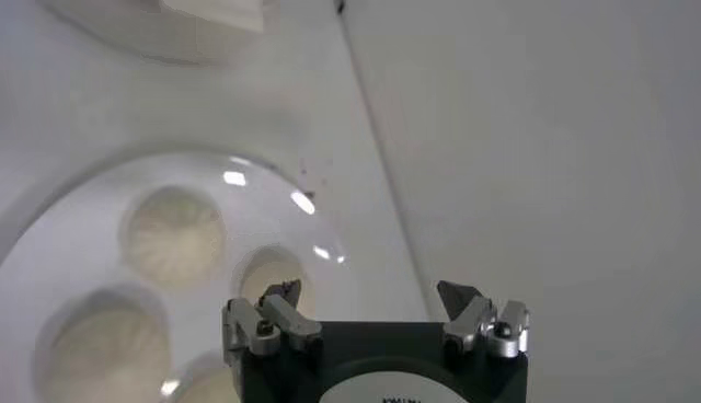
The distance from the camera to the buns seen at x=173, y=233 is 11.6 inches.
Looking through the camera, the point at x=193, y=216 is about 12.1 inches away.
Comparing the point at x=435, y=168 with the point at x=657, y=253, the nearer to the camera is the point at x=657, y=253.
